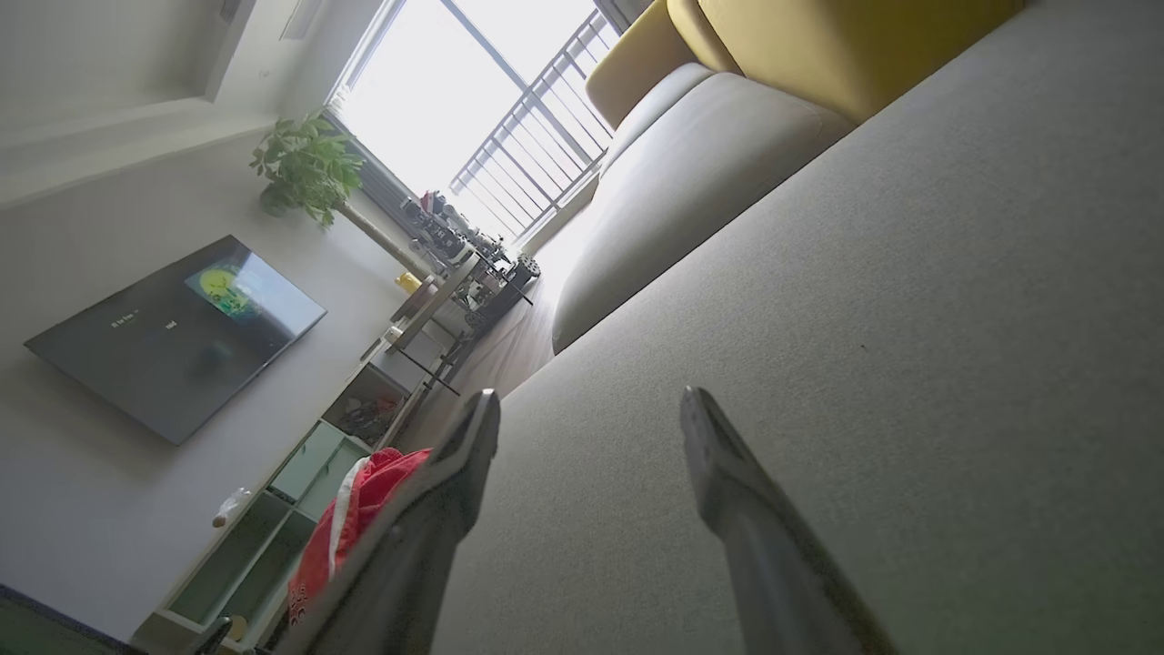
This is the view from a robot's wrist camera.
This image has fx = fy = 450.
[request] Could you tell me the width of the wall screen? Measure in centimetres. Roughly is fine.
[reply] 78 centimetres
[request] Camera-wise, the plant or the wall screen, which is closer?
[reply] The wall screen
